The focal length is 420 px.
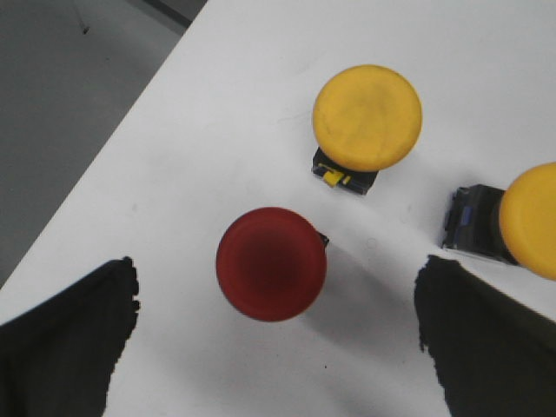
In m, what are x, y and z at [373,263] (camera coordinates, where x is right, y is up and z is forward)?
(0.048, -0.038, 0.216)

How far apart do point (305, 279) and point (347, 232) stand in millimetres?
81

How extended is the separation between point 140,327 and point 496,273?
7.13 inches

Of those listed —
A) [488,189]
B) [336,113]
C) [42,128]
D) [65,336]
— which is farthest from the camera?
[42,128]

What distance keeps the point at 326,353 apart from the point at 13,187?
108.6cm

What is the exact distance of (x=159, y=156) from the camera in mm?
233

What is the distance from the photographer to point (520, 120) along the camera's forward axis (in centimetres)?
22.0

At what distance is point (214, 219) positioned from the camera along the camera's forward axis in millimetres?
225

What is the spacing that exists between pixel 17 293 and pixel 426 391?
215 millimetres

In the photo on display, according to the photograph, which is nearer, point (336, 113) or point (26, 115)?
point (336, 113)

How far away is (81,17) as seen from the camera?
1.111 meters

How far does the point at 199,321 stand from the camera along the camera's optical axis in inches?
8.62

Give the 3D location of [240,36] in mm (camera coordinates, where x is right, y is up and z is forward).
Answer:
(-22, 85, 239)

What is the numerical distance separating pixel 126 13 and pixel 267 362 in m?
1.101

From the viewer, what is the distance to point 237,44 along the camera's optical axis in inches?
9.40

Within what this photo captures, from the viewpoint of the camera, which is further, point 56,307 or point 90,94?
point 90,94

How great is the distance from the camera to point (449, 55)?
8.97 inches

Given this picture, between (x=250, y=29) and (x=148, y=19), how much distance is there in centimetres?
96.6

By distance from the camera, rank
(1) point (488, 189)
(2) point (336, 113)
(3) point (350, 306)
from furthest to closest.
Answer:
(3) point (350, 306) → (1) point (488, 189) → (2) point (336, 113)

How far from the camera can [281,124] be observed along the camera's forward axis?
230 mm

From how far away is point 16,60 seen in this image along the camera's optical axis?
1.113m

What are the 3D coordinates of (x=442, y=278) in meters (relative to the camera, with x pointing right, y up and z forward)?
(0.042, -0.023, 0.109)

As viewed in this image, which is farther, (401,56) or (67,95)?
(67,95)
